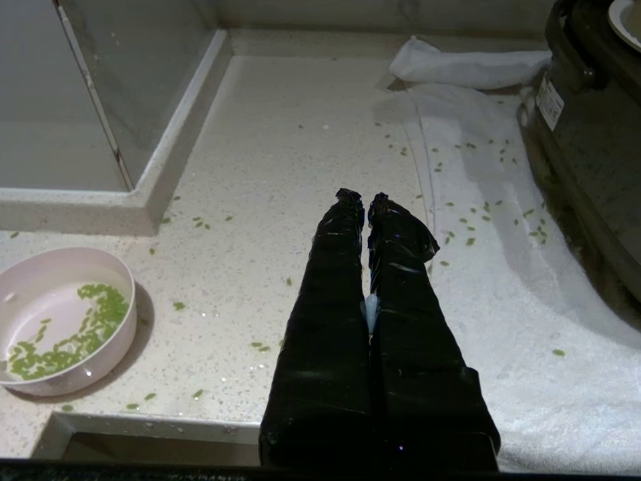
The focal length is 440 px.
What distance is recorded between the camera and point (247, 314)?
36.8cm

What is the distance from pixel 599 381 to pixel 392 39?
0.57 m

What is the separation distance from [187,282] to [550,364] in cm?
30.5

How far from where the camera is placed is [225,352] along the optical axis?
0.34 metres

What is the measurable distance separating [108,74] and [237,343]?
0.802ft

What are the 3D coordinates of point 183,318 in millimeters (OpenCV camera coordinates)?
(-113, 65, 366)

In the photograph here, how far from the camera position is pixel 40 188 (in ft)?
1.33

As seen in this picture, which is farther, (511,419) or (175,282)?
(175,282)

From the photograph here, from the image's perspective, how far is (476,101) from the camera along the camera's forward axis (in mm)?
596

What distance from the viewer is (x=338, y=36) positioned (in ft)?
2.27

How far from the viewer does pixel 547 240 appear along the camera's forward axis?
0.42 meters

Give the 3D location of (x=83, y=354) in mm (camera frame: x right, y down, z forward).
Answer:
(-176, 85, 325)

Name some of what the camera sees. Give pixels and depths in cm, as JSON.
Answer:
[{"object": "pink bowl", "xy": [48, 321], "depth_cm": 34.2}]

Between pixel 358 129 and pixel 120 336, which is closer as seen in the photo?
pixel 120 336

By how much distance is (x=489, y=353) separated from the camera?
341 millimetres

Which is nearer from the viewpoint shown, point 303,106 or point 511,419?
point 511,419

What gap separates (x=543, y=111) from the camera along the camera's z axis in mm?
449

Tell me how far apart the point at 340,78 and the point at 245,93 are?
144 millimetres
